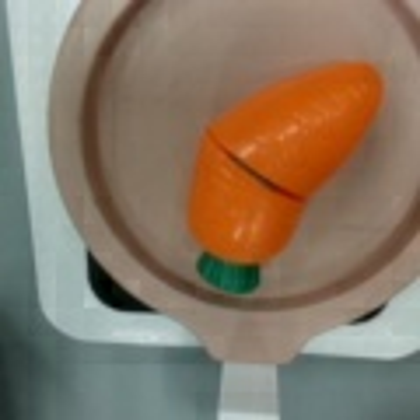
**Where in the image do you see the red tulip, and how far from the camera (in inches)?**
No red tulip in view, so I can't say.

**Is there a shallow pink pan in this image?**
Yes.

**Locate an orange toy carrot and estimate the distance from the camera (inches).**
(281,162), 5.4in

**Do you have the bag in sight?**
No.

